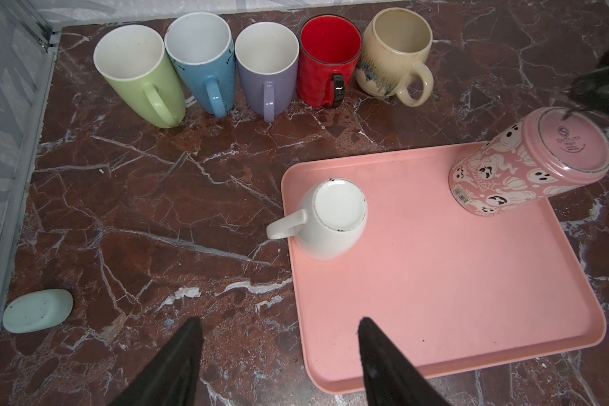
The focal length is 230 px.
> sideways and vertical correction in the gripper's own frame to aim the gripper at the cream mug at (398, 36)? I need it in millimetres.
179 millimetres right; 144 millimetres up
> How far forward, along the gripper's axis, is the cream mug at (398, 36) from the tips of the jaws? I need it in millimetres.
361 millimetres
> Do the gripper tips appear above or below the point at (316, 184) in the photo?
Below
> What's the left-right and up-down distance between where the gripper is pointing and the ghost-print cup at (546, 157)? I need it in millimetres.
263 millimetres right; 23 millimetres up
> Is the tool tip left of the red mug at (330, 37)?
Yes
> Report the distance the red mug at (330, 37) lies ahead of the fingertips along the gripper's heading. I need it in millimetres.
348 millimetres
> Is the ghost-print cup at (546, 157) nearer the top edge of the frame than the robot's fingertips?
Yes
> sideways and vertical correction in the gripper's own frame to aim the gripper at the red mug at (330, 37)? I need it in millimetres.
72 millimetres right; 140 millimetres up
